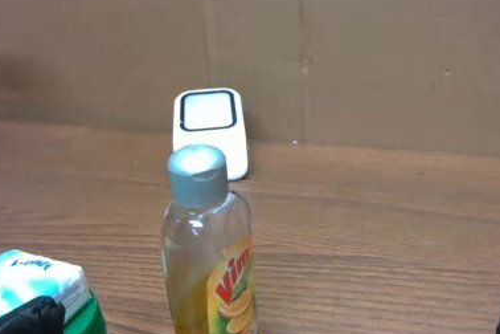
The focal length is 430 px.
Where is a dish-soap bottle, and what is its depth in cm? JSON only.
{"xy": [208, 247], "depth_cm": 23.3}
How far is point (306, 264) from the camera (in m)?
0.397
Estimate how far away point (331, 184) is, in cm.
53.5
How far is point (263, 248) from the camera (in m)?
0.422
